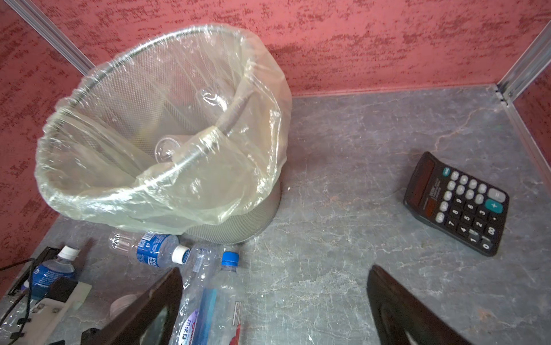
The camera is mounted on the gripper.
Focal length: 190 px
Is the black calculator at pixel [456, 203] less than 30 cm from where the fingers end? no
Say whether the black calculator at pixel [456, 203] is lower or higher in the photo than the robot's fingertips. higher
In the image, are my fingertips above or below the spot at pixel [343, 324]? above
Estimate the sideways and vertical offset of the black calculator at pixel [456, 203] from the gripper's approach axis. right: 31.3 cm, then down: 10.8 cm
